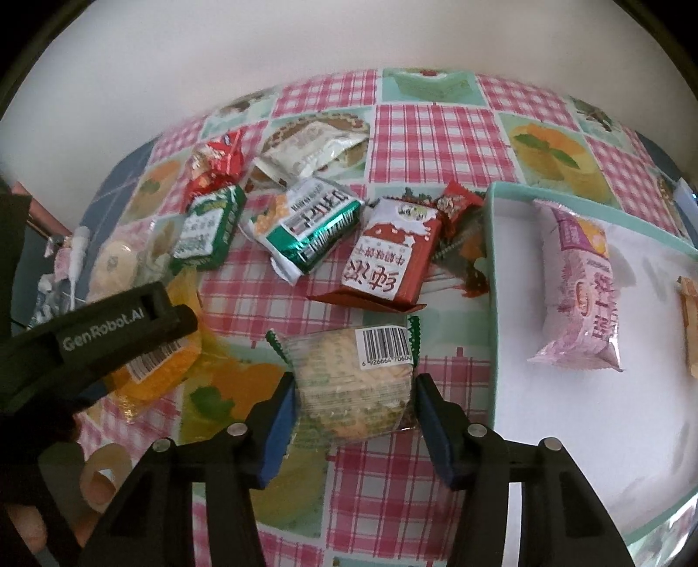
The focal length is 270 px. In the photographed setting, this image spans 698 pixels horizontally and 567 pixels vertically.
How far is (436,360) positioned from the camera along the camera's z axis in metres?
0.137

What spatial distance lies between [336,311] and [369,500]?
0.110 m

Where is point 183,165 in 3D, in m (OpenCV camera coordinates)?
(-0.223, -0.185, 0.263)

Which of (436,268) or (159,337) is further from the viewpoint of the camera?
(436,268)

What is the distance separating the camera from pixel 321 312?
158 mm

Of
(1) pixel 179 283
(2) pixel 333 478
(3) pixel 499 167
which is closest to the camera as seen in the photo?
(2) pixel 333 478

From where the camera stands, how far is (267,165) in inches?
7.77

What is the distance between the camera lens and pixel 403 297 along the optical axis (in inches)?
5.01

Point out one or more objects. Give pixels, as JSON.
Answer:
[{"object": "tray", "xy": [493, 244]}]

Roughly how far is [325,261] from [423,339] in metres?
0.078

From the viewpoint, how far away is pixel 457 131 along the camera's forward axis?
0.631ft

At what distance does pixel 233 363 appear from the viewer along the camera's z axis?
157 mm

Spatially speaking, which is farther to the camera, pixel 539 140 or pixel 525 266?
pixel 539 140

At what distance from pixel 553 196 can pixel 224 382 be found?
24.4cm

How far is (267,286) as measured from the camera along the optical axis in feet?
0.564

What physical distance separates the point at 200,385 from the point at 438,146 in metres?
0.260

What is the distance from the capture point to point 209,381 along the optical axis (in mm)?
155

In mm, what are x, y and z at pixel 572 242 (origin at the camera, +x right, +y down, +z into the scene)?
(116, -34, 104)
